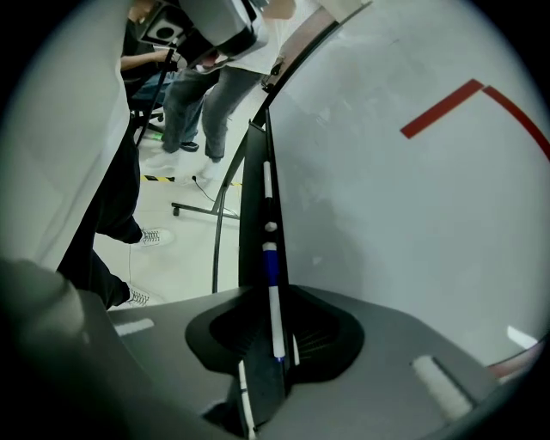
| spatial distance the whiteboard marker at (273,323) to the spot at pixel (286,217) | 4.3 inches. |
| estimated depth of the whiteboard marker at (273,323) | 4.1 inches. |
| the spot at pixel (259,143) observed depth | 8.3 inches. |
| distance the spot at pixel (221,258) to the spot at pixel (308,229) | 35.0 inches. |
